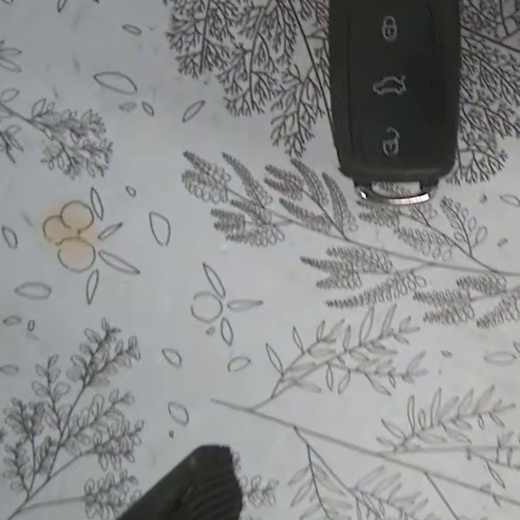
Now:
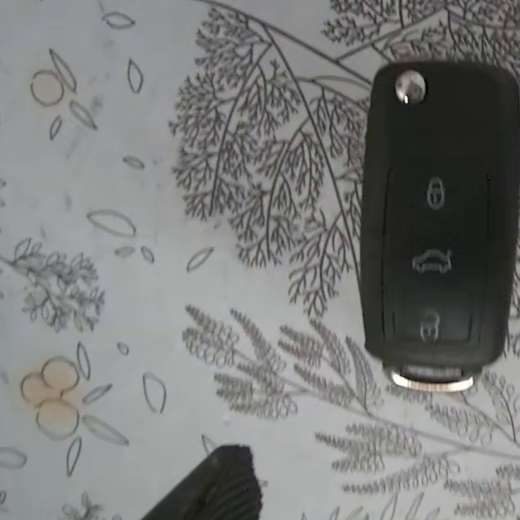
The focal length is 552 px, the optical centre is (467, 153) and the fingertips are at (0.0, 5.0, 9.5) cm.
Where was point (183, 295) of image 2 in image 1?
[180, 143]
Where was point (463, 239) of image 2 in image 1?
[414, 65]
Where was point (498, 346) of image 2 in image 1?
[450, 162]
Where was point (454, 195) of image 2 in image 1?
[404, 27]
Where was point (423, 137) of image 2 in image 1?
out of view
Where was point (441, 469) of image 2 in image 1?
[409, 283]
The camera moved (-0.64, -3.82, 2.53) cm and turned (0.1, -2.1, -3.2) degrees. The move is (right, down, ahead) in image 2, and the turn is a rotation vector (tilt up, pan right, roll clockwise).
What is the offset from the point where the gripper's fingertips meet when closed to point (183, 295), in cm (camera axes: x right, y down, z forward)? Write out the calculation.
In image 1: (180, 143)
Lens distortion: small
With the camera's turn undone = (180, 143) rotated by (-0.1, 2.1, 3.2) degrees = (206, 129)
Disparity in y = 129 − 295 = -166 px
Pixels from centre = 129 − 153 = -24 px
Depth = (focal length × move down − pixels from centre × move ahead) / disparity = (552 × (-3.82) − (-24) × 2.53) / (-166) = (-2108.64 − (-60.72)) / (-166) = -2047.92 / (-166) = 12.3 cm
Right of the camera ≈ -6.3 cm
Down from the camera ≈ 3.0 cm
Offset = (right, down, depth) − fingertips = (-6.3, 3.0, 12.3) − (0.0, 5.0, 9.5) = (-6.3, -2.0, 2.8) cm
Is that point where the fingertips would close? no
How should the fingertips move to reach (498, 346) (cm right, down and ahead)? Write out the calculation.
In image 1: (450, 162)
Lens distortion: small
With the camera's turn undone = (450, 162) rotated by (-0.1, 2.1, 3.2) degrees = (470, 163)
Disparity in y = 163 − 346 = -183 px
Pixels from centre = 163 − 153 = 10 px
Depth = (focal length × move down − pixels from centre × move ahead) / disparity = (552 × (-3.82) − 10 × 2.53) / (-183) = (-2108.64 − 25.3) / (-183) = -2133.94 / (-183) = 11.7 cm
Right of the camera ≈ 0.7 cm
Down from the camera ≈ 3.8 cm
Offset = (right, down, depth) − fingertips = (0.7, 3.8, 11.7) − (0.0, 5.0, 9.5) = (0.7, -1.2, 2.2) cm
Is that point where the fingertips would close? no
